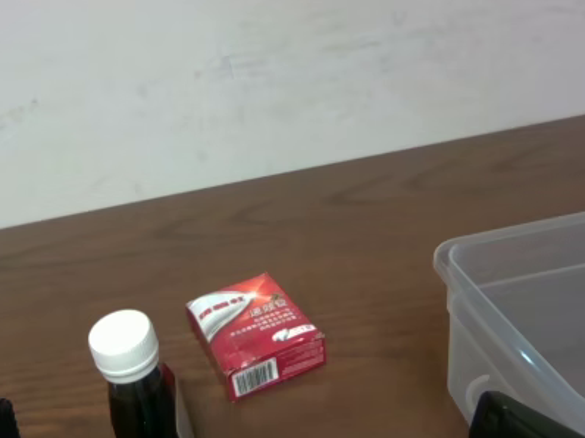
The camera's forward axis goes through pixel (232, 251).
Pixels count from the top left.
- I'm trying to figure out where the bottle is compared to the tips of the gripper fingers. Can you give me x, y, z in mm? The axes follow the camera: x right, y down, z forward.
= (-38, 52, 136)
